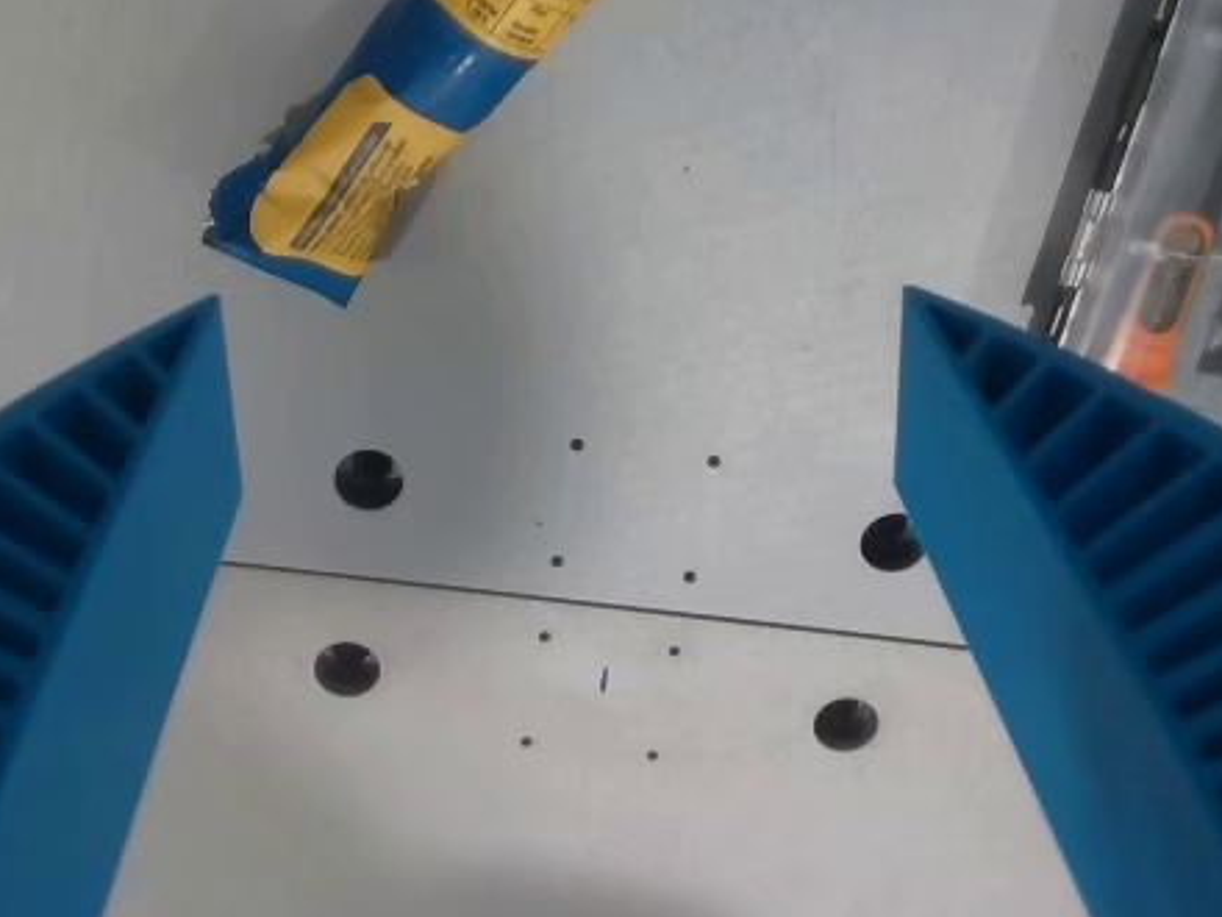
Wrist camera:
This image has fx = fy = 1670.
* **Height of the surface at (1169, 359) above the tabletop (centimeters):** 1.7
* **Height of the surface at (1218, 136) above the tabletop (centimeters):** 1.6
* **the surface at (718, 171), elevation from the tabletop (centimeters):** 0.0
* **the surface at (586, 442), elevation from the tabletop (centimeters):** 0.0
